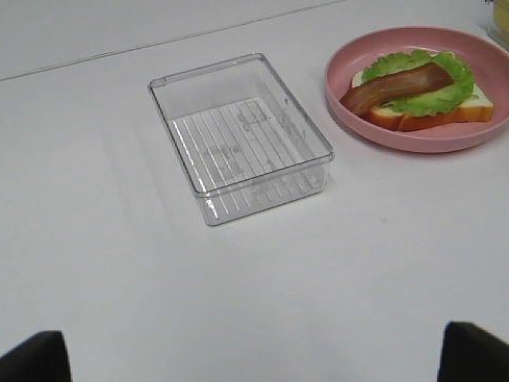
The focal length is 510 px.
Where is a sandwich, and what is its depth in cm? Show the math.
Location: (416, 91)
Endpoints: (340, 99), (474, 82)
Size in the image = √((474 - 340)² + (99 - 82)²) = 135 px
Actual size ≈ 14.0 cm
Depth = focal length × actual size / size in the image = 510 × 14.0 / 135 = 52.9 cm
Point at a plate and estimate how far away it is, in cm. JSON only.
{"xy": [498, 73], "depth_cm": 57.4}
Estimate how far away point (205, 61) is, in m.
0.660
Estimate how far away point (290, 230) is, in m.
0.467
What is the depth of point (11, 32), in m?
0.730
